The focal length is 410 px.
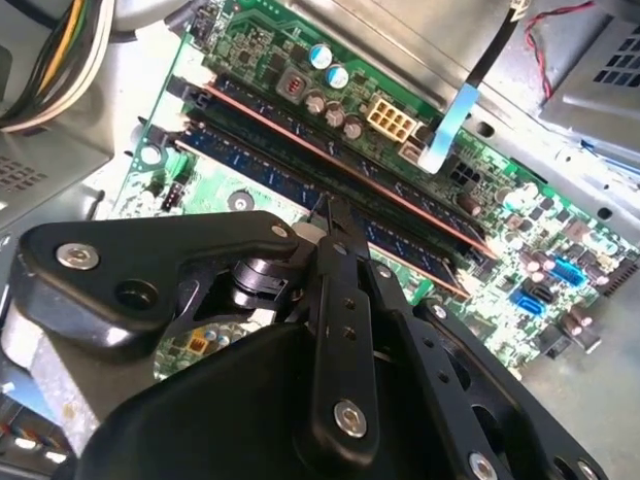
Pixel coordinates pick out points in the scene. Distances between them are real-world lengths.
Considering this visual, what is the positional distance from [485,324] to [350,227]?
0.434 feet

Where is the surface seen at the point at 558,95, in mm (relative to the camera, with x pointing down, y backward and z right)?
(-65, -181, 107)

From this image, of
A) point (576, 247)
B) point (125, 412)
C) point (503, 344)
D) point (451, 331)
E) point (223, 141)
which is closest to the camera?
point (125, 412)

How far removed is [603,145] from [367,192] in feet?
0.302

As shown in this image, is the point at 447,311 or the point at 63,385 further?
the point at 447,311

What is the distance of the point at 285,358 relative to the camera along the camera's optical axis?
0.078 m

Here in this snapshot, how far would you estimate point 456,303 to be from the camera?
22.1 centimetres

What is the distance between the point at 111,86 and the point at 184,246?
0.407ft

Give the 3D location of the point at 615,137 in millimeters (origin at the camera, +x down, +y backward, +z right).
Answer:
(-37, -144, 106)

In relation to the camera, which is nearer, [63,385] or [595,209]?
[63,385]

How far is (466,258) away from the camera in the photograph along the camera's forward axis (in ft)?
0.637

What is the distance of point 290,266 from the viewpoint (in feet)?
0.354

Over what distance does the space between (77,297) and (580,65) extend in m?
0.208

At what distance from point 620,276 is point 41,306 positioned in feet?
0.835

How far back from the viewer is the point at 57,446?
203mm

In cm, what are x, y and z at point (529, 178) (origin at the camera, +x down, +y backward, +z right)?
(-2.9, -19.1, 9.9)

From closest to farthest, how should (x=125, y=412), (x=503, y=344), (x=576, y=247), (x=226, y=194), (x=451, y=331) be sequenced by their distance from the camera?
(x=125, y=412) < (x=451, y=331) < (x=226, y=194) < (x=576, y=247) < (x=503, y=344)

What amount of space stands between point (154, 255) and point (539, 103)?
0.619 ft

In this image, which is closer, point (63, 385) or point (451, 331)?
point (63, 385)

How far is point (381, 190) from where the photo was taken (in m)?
0.155

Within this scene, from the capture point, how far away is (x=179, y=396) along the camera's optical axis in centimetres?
6.1

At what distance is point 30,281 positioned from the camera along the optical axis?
0.207 ft

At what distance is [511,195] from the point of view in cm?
18.7
